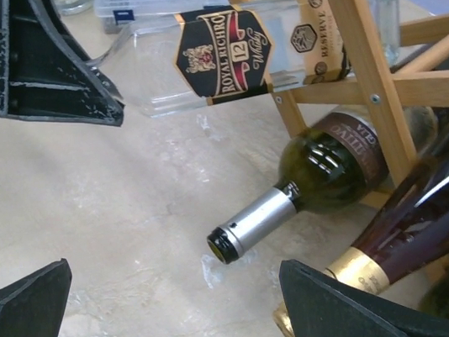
Is the brown label at <224, 43> more than 4.4cm wide, edge to edge? (Y/N)
Y.

How far is it from the black cap at <222, 247> over to the brown label at <224, 43>? I need it in centimeters. A rough figure will do.
About 14cm.

